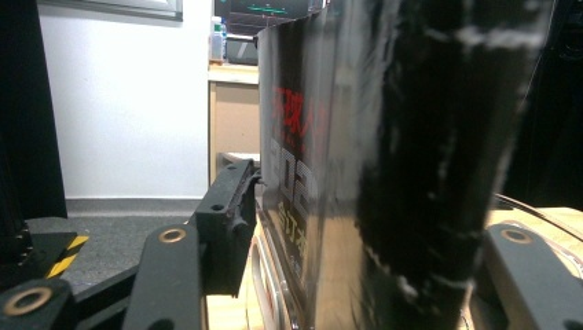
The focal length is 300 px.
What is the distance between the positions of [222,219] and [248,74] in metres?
1.383

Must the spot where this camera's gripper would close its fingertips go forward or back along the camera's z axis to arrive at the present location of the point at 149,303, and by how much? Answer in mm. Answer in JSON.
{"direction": "back", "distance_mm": 60}

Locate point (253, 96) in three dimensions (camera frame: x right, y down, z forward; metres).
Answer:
(-0.185, -0.331, 1.446)

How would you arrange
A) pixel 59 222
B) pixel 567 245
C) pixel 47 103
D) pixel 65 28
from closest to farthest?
pixel 567 245
pixel 47 103
pixel 65 28
pixel 59 222

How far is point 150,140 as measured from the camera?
140.8cm

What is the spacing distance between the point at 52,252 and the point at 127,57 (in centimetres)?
85.0

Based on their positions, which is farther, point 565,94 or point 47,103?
point 565,94

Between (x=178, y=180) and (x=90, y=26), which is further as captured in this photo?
(x=178, y=180)

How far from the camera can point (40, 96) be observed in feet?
3.432

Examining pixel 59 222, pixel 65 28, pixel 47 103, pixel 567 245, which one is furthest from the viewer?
pixel 59 222

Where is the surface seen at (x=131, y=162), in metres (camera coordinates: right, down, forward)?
(-0.774, -0.011, 1.431)

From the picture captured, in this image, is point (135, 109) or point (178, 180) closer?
point (135, 109)

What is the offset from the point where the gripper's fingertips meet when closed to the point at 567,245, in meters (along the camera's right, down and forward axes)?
(0.448, 0.126, 0.379)

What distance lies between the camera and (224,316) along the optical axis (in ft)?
0.980

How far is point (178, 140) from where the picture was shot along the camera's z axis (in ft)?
4.696

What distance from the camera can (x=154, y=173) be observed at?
4.836 ft

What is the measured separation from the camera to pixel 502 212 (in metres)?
0.588

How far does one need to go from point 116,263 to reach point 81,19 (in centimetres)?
98.1

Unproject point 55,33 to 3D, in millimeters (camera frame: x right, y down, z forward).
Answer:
(-942, -525, 1180)

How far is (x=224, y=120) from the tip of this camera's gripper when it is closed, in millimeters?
1410

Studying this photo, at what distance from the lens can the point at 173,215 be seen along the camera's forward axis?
60.35 inches

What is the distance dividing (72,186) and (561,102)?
2.242 metres

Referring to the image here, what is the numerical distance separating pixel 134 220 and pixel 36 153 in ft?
1.658

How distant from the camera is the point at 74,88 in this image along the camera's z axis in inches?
49.79

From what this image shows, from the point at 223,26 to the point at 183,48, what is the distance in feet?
0.713

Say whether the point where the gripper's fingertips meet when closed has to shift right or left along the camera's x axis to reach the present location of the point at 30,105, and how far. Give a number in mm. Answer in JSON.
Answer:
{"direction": "left", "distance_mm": 933}

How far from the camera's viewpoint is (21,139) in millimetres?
1078
